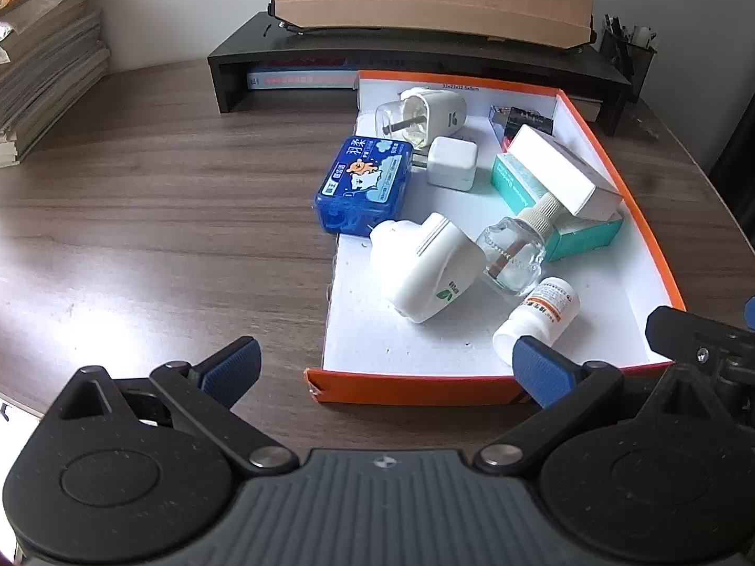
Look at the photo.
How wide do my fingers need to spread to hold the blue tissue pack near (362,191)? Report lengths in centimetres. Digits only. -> 6.0
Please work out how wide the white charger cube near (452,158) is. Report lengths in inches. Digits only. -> 1.6
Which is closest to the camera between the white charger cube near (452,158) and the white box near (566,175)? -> white box
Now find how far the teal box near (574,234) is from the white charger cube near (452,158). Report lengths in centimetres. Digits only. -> 11.7
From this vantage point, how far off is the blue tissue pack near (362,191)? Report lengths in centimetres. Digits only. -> 27.5
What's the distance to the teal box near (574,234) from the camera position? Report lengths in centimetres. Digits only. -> 26.0
